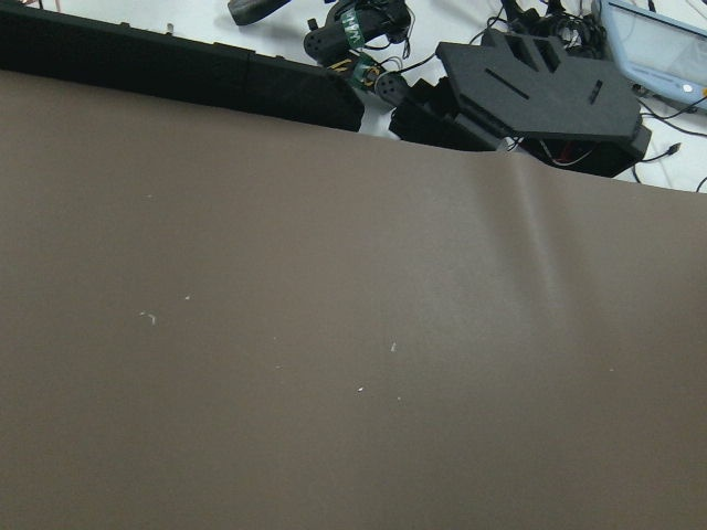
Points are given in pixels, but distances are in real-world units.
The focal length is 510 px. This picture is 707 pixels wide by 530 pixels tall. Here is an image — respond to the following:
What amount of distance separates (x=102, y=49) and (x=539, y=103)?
0.407 metres

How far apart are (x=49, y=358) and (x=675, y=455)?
451 millimetres

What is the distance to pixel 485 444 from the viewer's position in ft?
1.171

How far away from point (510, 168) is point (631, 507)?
0.979 feet

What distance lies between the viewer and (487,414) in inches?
14.49

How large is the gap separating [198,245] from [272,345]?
0.291 ft

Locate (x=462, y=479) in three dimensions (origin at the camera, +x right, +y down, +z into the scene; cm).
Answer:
(7.2, 14.0, 34.0)

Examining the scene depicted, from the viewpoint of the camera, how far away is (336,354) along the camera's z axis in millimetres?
355

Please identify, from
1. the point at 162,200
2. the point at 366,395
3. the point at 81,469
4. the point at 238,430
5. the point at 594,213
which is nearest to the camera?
the point at 81,469

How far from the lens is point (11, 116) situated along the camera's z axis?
365 mm

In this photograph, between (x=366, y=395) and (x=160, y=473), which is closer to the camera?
(x=160, y=473)

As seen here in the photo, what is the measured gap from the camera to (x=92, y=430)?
0.290 meters

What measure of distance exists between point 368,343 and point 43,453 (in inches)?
8.06

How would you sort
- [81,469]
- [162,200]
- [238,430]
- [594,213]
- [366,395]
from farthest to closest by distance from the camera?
[594,213] > [162,200] > [366,395] > [238,430] > [81,469]

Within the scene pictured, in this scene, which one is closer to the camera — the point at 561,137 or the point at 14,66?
the point at 14,66

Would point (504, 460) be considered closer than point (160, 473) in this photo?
No

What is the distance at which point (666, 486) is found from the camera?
385 millimetres

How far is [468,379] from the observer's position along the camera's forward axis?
1.236 feet

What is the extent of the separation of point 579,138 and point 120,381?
1.578ft

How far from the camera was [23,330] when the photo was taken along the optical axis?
30.3 cm

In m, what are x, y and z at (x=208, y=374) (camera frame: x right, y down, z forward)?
(-0.092, 0.067, 0.323)

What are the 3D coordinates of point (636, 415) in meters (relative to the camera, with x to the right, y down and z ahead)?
(0.224, 0.117, 0.407)

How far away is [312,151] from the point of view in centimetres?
43.2
